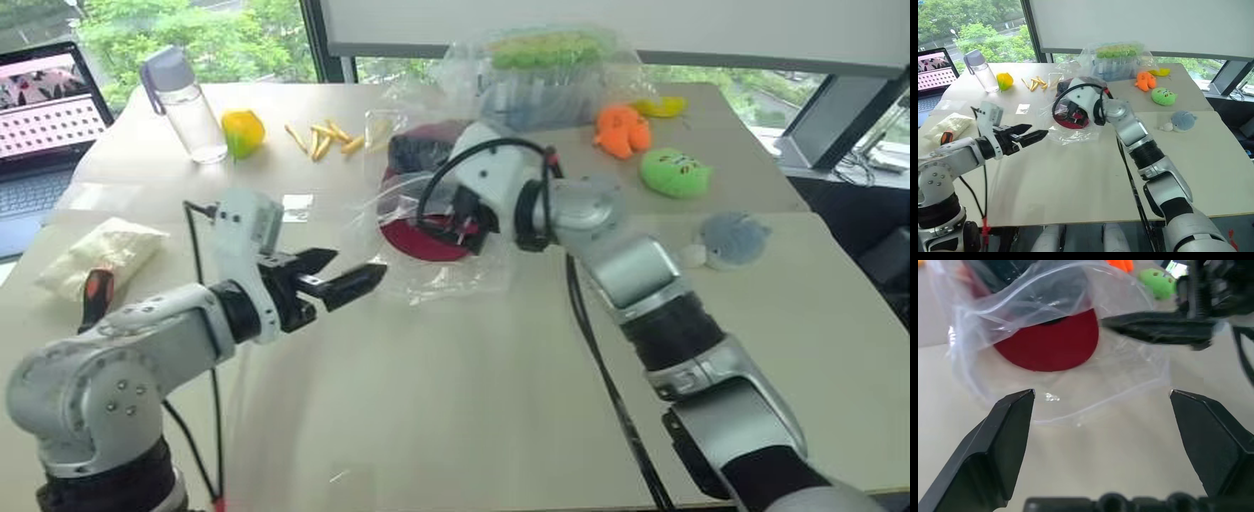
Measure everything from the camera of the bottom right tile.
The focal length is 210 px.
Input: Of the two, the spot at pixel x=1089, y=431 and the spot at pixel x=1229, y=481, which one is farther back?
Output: The spot at pixel x=1089, y=431
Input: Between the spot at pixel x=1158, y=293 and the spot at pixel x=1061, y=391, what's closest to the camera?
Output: The spot at pixel x=1061, y=391
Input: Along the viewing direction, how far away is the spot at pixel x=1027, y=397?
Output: 90 millimetres
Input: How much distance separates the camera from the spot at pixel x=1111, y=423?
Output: 221 millimetres
